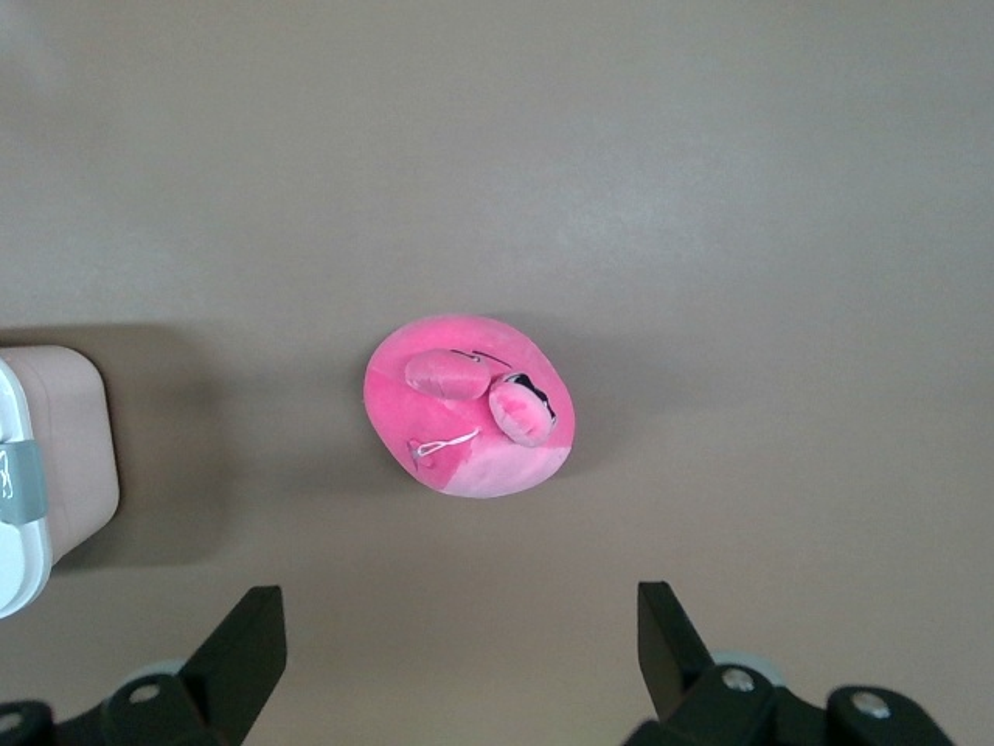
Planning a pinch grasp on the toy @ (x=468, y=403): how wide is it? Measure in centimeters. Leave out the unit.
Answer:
15.3
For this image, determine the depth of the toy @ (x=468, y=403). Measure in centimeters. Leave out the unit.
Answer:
43.7
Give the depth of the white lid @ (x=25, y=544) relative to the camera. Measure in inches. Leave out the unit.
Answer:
16.9
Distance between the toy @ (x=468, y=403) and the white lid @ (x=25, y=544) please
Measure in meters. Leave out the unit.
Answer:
0.334
